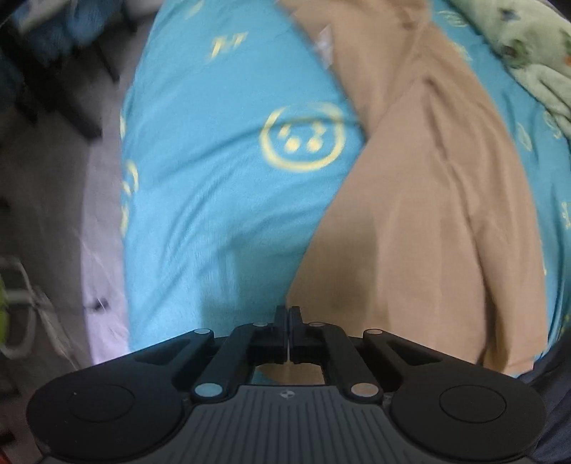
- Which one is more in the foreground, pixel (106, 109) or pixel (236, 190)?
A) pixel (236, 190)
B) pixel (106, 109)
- A
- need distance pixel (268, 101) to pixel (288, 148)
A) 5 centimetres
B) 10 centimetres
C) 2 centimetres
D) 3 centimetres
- A
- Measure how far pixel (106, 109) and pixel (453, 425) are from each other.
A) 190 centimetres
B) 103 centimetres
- B
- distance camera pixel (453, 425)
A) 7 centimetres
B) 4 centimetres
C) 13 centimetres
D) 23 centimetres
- B
